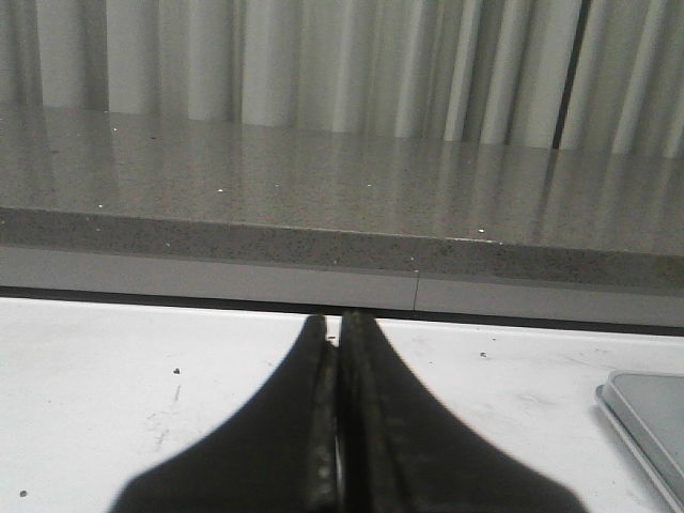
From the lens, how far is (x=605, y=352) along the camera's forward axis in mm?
530

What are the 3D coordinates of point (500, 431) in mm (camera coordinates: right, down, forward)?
(121, 152, 404)

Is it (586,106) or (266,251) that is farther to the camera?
(586,106)

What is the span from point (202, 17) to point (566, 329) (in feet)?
2.725

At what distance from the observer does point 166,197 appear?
1.885ft

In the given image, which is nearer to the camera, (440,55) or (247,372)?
(247,372)

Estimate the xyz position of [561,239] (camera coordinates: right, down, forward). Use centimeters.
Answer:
(22.9, 0.8, 55.1)

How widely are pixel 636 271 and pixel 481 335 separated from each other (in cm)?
17.0

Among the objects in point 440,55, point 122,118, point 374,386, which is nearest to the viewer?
point 374,386

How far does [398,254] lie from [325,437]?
18.11 inches

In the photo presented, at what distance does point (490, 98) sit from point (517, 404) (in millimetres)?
815

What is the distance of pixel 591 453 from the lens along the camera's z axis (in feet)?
1.275

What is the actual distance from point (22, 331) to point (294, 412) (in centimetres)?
49.1

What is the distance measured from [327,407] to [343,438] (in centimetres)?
1.8

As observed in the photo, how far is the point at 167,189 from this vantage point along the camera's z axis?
60.1 centimetres

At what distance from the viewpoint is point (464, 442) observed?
70mm

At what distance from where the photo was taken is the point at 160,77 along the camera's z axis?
1.043 meters

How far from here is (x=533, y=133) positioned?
3.731 feet

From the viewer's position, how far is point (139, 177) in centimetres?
63.4

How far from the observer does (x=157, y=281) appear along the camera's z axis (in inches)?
21.32

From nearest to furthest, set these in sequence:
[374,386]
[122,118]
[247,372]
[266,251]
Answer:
[374,386] < [247,372] < [266,251] < [122,118]

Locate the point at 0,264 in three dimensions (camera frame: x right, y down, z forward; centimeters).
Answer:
(-34.3, 3.2, 52.9)

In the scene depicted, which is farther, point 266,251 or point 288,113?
point 288,113
